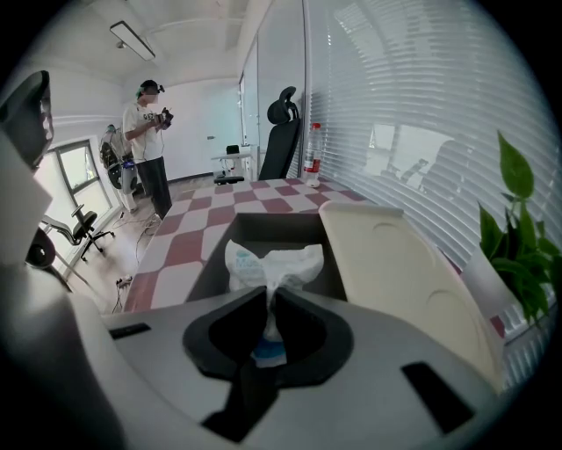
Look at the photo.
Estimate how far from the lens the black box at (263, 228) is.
About 20.9cm.

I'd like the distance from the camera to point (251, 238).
22.1cm from the camera.

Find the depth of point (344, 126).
43.1cm from the camera.

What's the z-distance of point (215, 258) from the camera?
Estimated at 13.6cm.

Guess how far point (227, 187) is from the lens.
It's roughly 46.7cm from the lens.

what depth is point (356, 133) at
Approximately 39.7cm.

